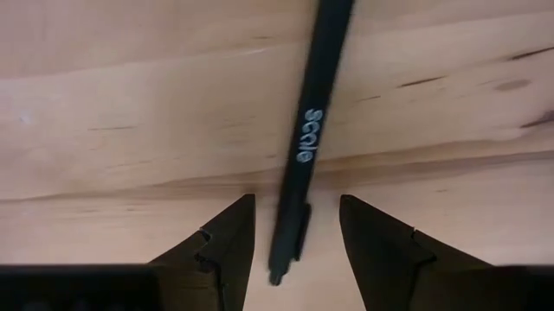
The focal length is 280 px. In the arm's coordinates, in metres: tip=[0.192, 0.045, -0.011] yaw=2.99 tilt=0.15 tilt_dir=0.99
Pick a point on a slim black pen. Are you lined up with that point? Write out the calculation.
Slim black pen: pixel (302, 148)
Going straight down, the gripper lands at: (301, 205)
Offset right in the picture ≈ -0.001 m
Offset up in the picture ≈ 0.025 m
Picture right, in the arm's axes = (cos(yaw), sin(yaw)) = (cos(2.99), sin(2.99)) = (-0.989, 0.151)
Picture up, in the arm's axes = (-sin(yaw), cos(yaw)) = (-0.151, -0.989)
Move = offset right * picture right + offset up * picture up = -0.001 * (-0.989, 0.151) + 0.025 * (-0.151, -0.989) = (-0.003, -0.025) m
Goal = tip + move = (0.192, 0.045) + (-0.003, -0.025) = (0.189, 0.020) m
Distance to move = sqrt((-0.003)^2 + (-0.025)^2) = 0.025 m
Lined up (within 0.02 m)? 0.025 >= 0.02, so no
